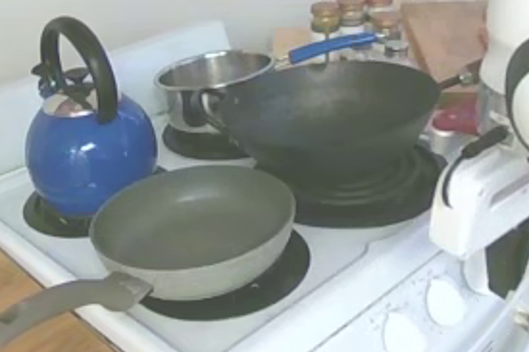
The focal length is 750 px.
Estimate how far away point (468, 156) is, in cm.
56.4
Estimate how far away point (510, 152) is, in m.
0.589
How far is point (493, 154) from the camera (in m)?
0.587
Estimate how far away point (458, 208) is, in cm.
57.5
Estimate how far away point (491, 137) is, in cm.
57.9
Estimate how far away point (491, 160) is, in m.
0.581
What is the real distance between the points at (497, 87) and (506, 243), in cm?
15.6
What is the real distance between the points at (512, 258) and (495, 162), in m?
0.130
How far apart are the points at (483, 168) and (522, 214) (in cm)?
8.2
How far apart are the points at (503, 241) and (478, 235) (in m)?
0.077
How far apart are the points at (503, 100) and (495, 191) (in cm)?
7.2
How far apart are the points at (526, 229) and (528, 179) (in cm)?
6.7
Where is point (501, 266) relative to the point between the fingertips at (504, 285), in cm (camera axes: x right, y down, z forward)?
-1.2, -2.4, -2.5
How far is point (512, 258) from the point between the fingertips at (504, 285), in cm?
5.0
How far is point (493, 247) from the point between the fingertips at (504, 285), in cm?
5.5
